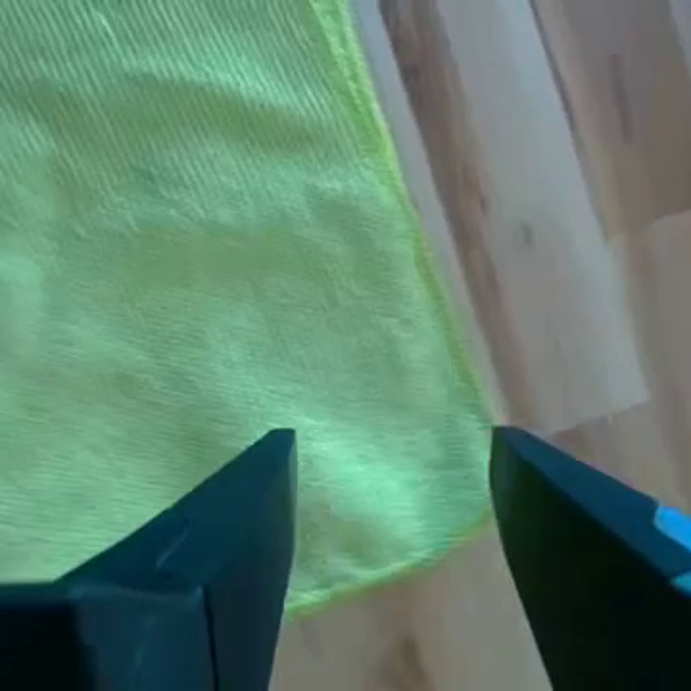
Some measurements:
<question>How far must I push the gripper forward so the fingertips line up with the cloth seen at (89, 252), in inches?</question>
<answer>2.4 inches</answer>
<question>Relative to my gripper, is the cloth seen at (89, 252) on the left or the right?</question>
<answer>Left</answer>
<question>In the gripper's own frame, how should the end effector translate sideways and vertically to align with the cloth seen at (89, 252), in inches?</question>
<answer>Left: 2.9 inches, up: 0.9 inches</answer>
